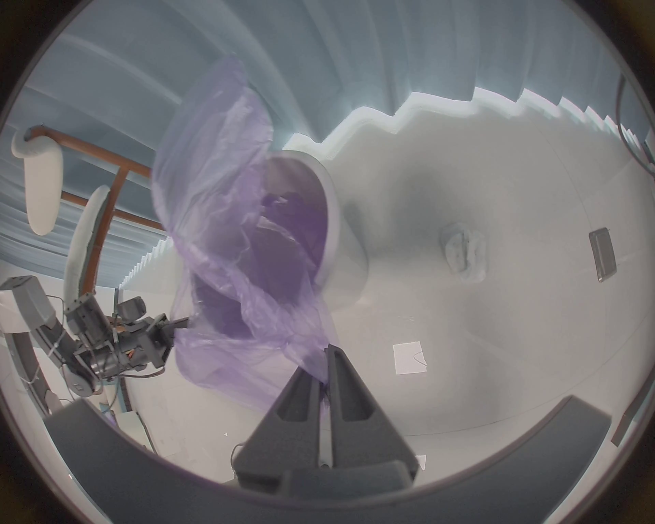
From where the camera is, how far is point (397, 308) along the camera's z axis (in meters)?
0.316

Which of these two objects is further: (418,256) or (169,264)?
(169,264)

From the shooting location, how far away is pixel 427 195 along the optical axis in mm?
332

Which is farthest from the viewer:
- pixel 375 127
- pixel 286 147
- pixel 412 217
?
pixel 286 147

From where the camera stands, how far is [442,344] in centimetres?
25.9

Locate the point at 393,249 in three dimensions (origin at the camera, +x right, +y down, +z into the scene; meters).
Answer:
(0.136, -0.025, 0.344)

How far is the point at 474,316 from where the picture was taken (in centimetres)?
24.9

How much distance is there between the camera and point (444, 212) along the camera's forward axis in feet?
1.025

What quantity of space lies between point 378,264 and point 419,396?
26.8 cm

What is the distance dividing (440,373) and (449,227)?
0.270 meters

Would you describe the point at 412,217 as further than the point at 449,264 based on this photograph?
Yes

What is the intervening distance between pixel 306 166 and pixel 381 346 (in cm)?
31.2

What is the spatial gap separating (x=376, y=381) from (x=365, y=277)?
0.204 meters

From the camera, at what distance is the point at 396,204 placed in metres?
0.358

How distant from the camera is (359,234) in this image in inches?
15.00

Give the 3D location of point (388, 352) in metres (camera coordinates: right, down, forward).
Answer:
(0.113, 0.165, 0.291)

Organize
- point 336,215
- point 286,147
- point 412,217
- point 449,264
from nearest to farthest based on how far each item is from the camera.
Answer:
1. point 336,215
2. point 449,264
3. point 412,217
4. point 286,147

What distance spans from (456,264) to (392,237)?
5.35 inches

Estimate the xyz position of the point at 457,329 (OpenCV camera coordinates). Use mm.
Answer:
(233, 118, 255)

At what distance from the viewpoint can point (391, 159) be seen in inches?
14.95

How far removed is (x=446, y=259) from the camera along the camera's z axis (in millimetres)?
276

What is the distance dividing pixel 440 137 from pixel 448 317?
16.58 inches

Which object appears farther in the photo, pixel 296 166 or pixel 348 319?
pixel 348 319
